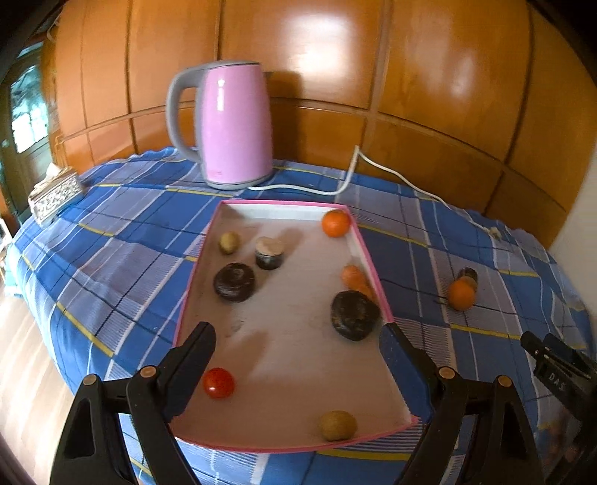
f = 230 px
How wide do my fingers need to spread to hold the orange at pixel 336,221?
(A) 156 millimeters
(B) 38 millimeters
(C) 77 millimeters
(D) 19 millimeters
(B) 38 millimeters
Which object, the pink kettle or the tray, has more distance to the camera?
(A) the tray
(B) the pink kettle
(B) the pink kettle
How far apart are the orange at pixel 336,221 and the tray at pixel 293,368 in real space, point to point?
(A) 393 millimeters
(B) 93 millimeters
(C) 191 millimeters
(C) 191 millimeters
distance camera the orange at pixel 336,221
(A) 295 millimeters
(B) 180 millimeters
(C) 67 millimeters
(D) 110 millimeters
(A) 295 millimeters
